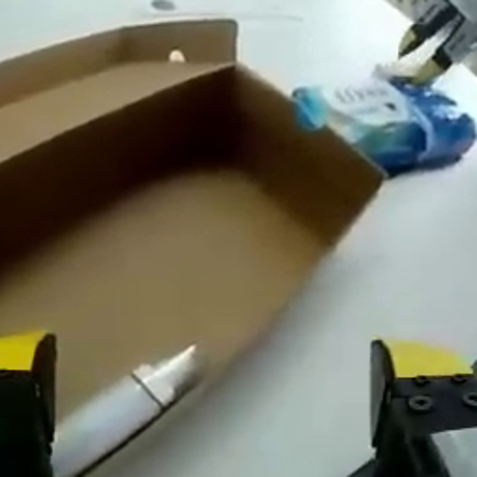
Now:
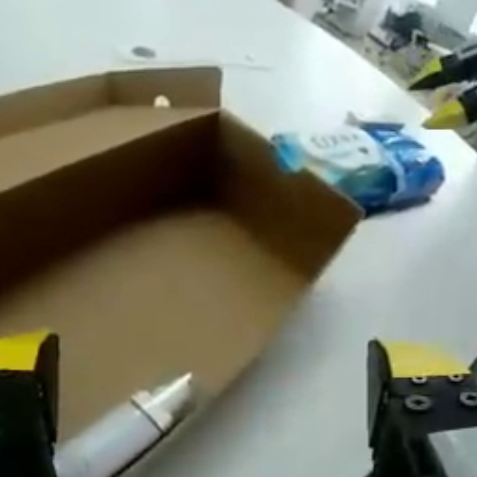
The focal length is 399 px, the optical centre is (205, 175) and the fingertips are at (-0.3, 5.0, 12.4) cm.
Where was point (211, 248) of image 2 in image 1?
[226, 209]
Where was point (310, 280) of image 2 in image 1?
[327, 247]
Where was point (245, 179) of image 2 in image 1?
[261, 135]
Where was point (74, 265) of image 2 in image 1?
[84, 231]
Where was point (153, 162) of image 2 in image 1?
[166, 120]
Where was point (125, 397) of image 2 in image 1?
[126, 371]
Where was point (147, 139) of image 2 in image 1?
[159, 97]
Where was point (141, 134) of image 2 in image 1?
[154, 91]
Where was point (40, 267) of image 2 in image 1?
[49, 235]
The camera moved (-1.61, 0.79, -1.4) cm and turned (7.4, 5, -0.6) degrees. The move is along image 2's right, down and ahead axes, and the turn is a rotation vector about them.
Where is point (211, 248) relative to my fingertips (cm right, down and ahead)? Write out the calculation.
In image 1: (226, 209)
Lens distortion: small
With the camera's turn undone = (226, 209) rotated by (-7.4, -5, 0.6) degrees = (191, 262)
Disparity in x = 191 − 211 = -20 px
Pixels from centre = 191 − 205 = -14 px
Depth = (focal length × move right − pixels from centre × move ahead) ÷ disparity = (399 × (-1.61) − (-14) × (-1.4)) ÷ (-20) = (-642.39 − 19.6) ÷ (-20) = -661.99 ÷ (-20) = 33.1 cm
Right of the camera = (x − centre x) × depth ÷ focal length = (211 − 205) × 33.1 ÷ 399 = 0.5 cm
Down from the camera = (y − centre y) × depth ÷ focal length = (248 − 175) × 33.1 ÷ 399 = 6.1 cm
Offset = (right, down, depth) − fingertips = (0.5, 6.1, 33.1) − (-0.3, 5.0, 12.4) = (0.8, 1.1, 20.7) cm
Is that point where the fingertips would close? no
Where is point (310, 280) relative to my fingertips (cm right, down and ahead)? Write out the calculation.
In image 1: (327, 247)
Lens distortion: too large to triangulate
Depth ≈ 33.2 cm
Right of the camera ≈ 9.2 cm
Down from the camera ≈ 9.2 cm
Offset = (right, down, depth) − fingertips = (9.2, 9.2, 33.2) − (-0.3, 5.0, 12.4) = (9.5, 4.2, 20.8) cm
Is that point where the fingertips would close? no
